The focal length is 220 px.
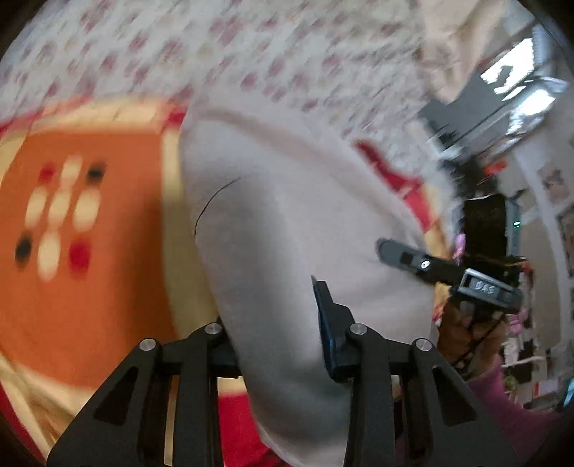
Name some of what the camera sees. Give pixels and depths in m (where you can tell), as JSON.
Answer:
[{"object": "orange-and-red patterned blanket", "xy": [89, 280]}, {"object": "white floral bedsheet", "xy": [222, 54], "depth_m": 0.273}, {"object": "bunched beige fleece garment", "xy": [287, 223]}]

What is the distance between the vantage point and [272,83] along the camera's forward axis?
13.75 inches

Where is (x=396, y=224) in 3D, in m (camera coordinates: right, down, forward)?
(0.099, -0.010, 0.178)

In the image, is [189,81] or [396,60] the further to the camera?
[396,60]

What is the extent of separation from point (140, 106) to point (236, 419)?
0.434 metres

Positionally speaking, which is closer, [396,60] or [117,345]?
[117,345]

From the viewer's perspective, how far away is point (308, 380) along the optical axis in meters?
0.066

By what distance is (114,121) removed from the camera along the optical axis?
9.18 inches

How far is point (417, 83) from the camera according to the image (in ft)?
1.642

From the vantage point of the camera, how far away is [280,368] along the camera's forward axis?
6.9 centimetres

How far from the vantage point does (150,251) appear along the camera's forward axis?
0.596ft

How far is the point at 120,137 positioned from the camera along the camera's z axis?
0.738ft

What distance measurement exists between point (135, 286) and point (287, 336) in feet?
0.520

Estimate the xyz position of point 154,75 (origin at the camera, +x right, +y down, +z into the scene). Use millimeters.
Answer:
(-210, -259, 242)

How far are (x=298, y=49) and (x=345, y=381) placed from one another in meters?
0.505

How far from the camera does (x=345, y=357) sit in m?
0.065

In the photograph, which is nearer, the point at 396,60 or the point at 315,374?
the point at 315,374

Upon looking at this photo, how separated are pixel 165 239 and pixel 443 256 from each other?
49.5 cm
